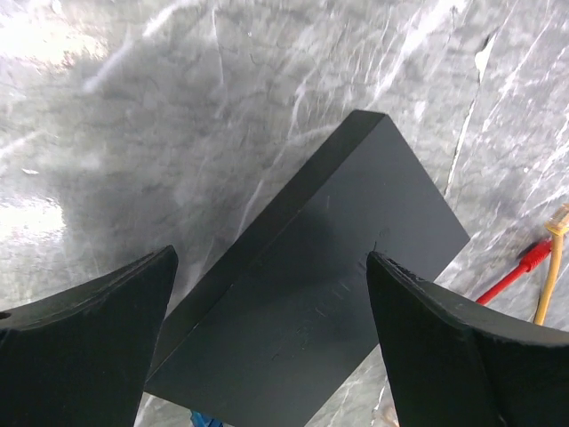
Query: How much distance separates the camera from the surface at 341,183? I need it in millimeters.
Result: 151 mm
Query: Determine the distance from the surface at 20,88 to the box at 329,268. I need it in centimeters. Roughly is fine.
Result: 14 cm
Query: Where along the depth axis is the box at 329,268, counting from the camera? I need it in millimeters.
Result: 163 mm
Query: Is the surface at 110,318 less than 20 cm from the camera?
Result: yes
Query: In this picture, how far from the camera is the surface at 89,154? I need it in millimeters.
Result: 133 mm
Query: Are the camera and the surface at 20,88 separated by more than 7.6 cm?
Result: yes
